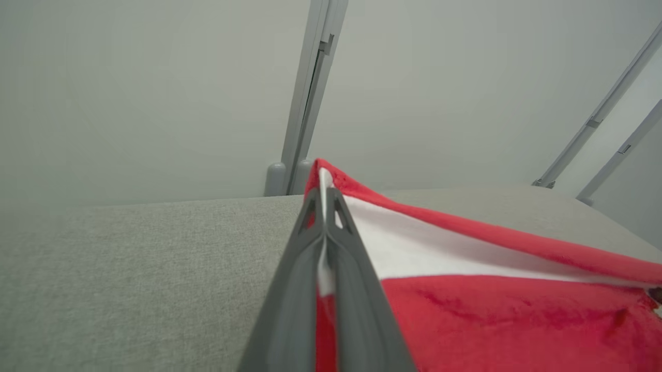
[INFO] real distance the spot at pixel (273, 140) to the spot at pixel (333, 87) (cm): 15.5
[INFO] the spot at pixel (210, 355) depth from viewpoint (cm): 13.2
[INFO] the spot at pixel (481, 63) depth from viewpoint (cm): 57.4
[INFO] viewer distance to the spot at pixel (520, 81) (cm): 64.3
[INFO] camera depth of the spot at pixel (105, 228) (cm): 18.9
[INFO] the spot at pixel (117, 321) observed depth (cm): 13.5
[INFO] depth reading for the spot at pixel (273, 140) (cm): 49.0
